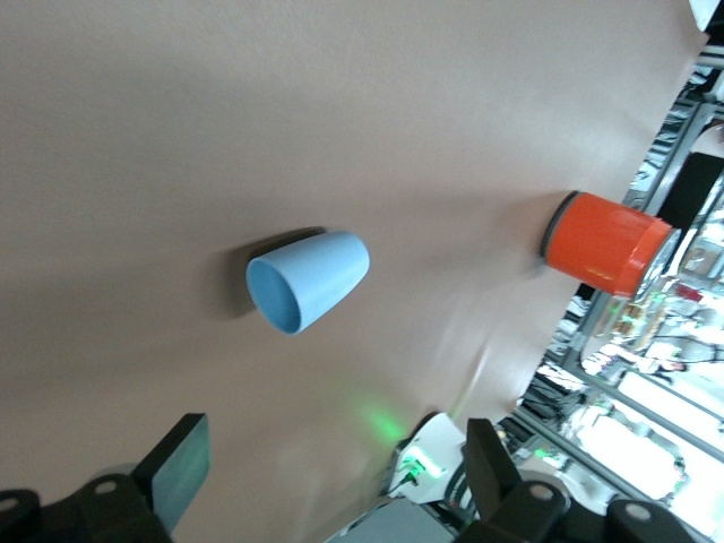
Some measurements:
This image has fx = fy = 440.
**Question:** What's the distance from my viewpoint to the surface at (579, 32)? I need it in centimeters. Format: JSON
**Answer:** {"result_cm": 66.4}

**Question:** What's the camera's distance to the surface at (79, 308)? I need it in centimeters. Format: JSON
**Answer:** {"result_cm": 31.8}

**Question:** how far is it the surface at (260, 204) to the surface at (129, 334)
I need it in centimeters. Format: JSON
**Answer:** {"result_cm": 15.4}

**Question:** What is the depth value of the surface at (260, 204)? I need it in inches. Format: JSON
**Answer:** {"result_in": 15.4}

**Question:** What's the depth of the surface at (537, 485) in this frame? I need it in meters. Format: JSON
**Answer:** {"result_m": 0.106}

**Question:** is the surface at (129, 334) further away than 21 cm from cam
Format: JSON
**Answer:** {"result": true}

